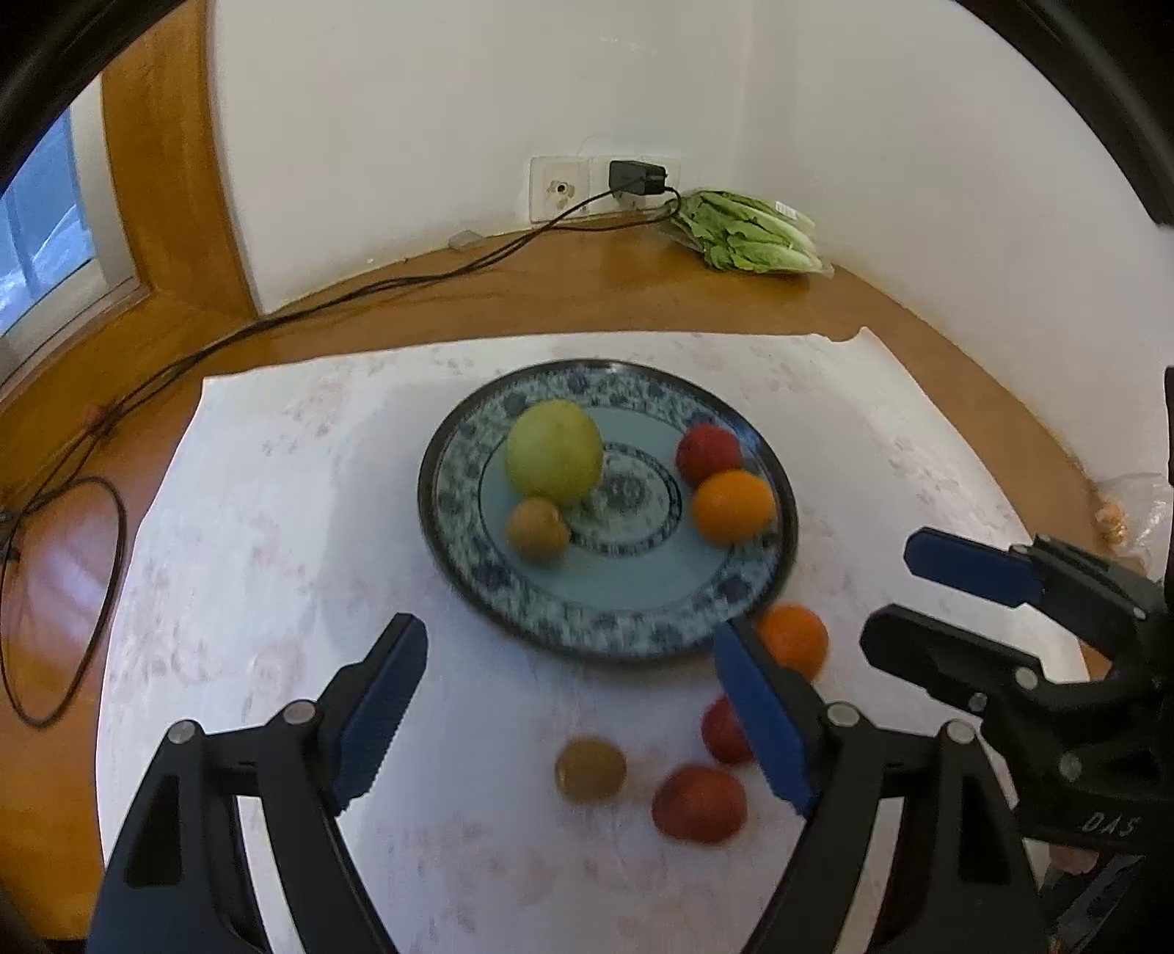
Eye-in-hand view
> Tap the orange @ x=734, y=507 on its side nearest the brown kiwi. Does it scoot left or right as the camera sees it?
right
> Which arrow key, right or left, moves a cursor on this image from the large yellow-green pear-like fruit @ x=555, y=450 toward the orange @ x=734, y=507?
right
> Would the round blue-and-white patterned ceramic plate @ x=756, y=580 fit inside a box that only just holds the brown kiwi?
no
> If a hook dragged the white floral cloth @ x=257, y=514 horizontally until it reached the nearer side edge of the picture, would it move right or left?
left
